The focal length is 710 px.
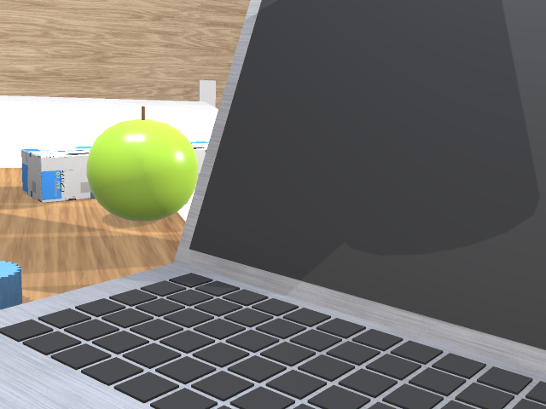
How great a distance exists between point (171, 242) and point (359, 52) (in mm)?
201

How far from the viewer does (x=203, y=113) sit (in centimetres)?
149.4

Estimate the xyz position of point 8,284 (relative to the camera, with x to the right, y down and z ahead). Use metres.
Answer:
(-0.129, 0.039, 0.352)

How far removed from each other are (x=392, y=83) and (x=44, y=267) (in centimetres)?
23.1

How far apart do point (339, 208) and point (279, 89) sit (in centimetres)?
8.2

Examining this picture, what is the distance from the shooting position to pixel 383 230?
0.332 meters

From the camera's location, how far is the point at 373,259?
1.087 ft

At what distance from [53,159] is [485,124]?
0.393 meters

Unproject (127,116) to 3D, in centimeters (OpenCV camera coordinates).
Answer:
(-27.6, -16.8, 136.5)

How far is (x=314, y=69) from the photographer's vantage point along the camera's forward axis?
0.379 meters

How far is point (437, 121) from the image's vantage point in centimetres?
32.8

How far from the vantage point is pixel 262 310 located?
33.3cm

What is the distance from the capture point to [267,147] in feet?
1.263

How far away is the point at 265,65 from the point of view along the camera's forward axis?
0.400 meters

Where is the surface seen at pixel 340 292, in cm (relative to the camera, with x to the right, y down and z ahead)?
(3.2, 4.2, 33.8)

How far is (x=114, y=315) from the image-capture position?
0.320 meters
